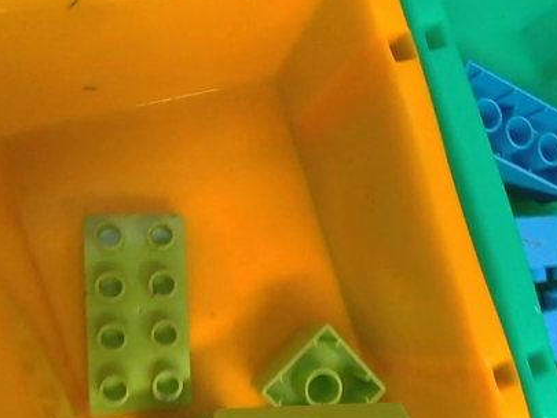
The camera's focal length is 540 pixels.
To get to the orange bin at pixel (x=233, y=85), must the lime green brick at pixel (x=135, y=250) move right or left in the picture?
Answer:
right
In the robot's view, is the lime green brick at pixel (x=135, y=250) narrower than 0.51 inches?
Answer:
No.
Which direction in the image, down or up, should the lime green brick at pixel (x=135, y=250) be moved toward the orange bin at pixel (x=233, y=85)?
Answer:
up
